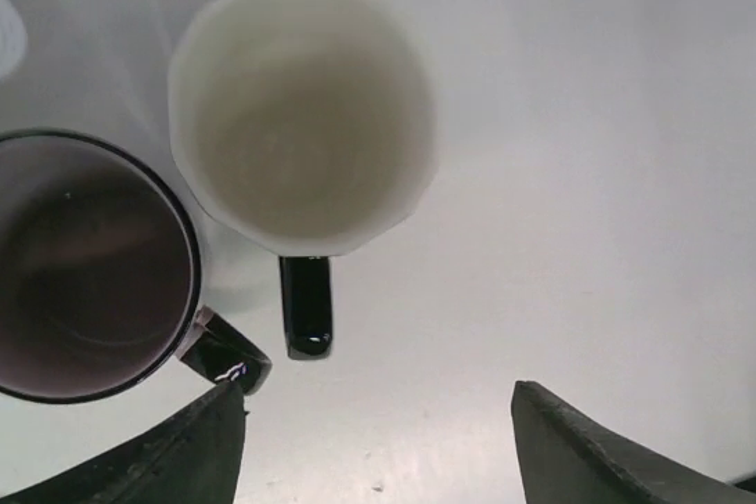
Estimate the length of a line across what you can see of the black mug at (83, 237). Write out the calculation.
Real size ~ 8.6 cm
Opposite edges: (78, 135), (93, 399)
Size in pixels = sqrt((93 - 78)**2 + (399 - 135)**2) = 264 px
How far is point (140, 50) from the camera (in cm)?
26.7
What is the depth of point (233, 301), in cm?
28.7
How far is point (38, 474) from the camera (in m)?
0.277
